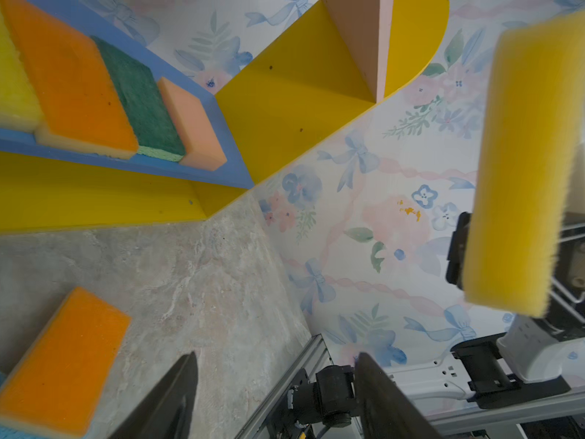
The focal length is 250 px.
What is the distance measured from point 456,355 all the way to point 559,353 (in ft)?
0.49

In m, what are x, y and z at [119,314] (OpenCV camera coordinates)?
(-0.206, 0.105, 0.275)

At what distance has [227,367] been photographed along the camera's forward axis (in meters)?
0.41

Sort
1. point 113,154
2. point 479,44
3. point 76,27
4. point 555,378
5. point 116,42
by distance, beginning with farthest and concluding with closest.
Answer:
point 479,44, point 555,378, point 116,42, point 76,27, point 113,154

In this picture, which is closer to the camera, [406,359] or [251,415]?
[251,415]

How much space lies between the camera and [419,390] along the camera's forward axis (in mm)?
436

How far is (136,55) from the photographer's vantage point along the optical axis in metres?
0.32

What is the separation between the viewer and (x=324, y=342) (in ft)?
2.67

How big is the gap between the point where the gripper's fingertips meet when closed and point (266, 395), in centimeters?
45.9

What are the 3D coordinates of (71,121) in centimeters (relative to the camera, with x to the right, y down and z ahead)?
(-16.4, -6.8, 17.2)

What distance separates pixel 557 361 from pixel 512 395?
0.09 m

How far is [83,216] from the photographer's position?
0.971 feet

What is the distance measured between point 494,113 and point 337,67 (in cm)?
37.7

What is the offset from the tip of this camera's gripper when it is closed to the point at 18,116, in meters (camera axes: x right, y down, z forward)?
(-0.168, -0.115, 0.053)

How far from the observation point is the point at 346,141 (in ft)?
2.72

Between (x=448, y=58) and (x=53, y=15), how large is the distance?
87.5cm

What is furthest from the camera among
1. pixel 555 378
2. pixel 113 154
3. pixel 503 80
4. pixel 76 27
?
pixel 555 378

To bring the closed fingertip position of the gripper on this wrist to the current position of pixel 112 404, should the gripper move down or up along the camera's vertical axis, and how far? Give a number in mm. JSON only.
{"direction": "down", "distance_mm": 135}

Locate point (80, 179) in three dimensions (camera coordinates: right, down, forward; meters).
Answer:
(-0.285, -0.050, 0.311)

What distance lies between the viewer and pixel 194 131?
0.30 metres

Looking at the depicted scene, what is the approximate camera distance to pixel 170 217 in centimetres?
42.9

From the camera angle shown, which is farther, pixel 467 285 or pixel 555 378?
pixel 555 378

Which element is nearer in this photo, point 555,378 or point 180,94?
point 180,94

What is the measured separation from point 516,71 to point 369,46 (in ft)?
0.80

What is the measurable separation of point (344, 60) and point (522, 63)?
37.6 cm

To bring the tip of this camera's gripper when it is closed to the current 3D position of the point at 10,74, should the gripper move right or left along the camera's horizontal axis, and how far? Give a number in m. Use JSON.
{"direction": "left", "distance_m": 0.176}

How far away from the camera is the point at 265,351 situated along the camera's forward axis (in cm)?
52.0
